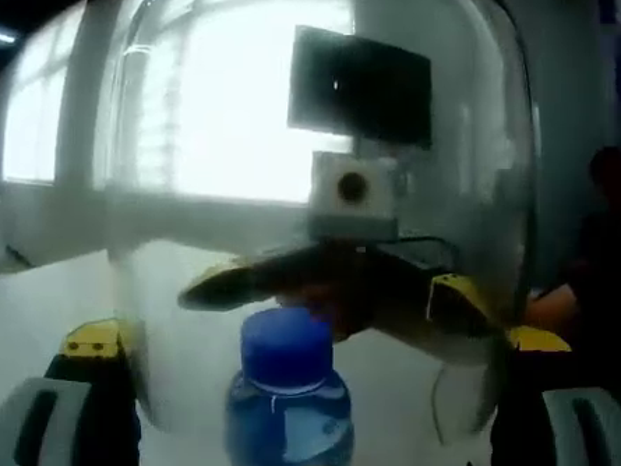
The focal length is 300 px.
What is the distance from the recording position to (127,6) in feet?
4.796

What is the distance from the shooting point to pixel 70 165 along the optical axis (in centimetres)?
167.2

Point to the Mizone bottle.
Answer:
(289,430)

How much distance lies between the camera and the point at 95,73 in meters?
1.558

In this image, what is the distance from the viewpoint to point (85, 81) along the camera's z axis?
1580 millimetres

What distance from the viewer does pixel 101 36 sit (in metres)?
1.526

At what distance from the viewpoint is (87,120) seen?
1604mm

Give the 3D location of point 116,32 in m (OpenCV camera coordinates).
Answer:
(-1.518, -1.474, 1.499)

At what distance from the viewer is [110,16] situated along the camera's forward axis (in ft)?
4.898

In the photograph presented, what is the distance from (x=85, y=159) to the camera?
5.371ft

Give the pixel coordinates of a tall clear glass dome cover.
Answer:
[212,102]
